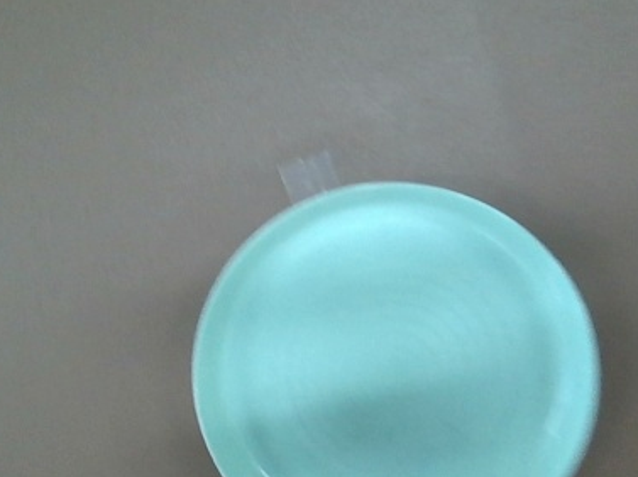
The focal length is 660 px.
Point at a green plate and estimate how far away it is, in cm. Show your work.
Location: (396, 372)
Edges: (192, 377), (599, 377)
Span in pixels = 599 - 192 = 407 px
Physical span: about 19.1 cm
Distance = focal length * physical span / span in pixels = 660 * 19.1 / 407 = 31.0 cm
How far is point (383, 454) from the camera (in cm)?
32.5
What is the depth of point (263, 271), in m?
0.30
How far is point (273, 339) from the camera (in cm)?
31.3
